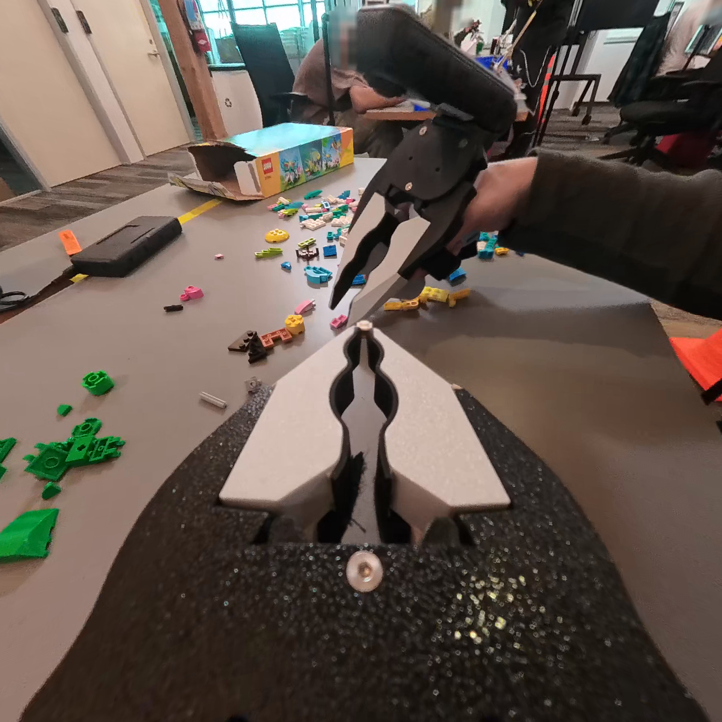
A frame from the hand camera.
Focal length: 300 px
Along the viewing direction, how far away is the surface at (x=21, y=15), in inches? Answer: Approximately 101.4 in.
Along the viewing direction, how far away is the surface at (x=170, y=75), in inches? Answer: Approximately 150.5 in.
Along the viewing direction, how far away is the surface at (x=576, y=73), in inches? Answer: Approximately 164.9 in.
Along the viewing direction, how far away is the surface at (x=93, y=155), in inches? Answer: Approximately 128.0 in.
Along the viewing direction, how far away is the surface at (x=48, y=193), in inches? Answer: Approximately 112.4 in.
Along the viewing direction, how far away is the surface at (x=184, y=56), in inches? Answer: Approximately 103.8 in.
